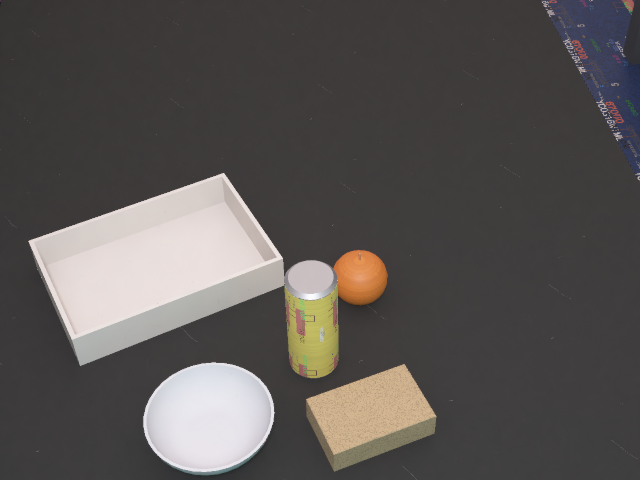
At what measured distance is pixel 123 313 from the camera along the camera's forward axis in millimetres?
1113

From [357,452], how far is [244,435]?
0.388ft

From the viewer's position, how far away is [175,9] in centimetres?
156.4

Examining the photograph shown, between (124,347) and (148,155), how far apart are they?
32.7cm

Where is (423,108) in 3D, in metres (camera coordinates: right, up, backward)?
(0.144, 0.183, -1.372)

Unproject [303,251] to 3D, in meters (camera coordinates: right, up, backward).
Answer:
(-0.020, -0.014, -1.181)

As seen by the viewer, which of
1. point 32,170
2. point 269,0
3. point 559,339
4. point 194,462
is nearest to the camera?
point 194,462

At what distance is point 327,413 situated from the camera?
0.978m

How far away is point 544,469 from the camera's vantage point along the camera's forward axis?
0.965 m

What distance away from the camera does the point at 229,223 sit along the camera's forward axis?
1.213 m

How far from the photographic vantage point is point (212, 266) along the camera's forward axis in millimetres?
1162

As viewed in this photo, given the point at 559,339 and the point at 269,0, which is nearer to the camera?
the point at 559,339

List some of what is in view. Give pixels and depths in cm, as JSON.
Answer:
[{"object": "bowl", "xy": [209, 418], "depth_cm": 101.0}, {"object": "tray", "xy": [155, 266], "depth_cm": 116.4}]

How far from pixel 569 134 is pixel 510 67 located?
0.166 m

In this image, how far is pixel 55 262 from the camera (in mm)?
1172

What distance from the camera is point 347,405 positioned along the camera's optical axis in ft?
3.230

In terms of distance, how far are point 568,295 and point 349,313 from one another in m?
0.251

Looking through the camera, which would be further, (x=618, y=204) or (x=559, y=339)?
(x=618, y=204)
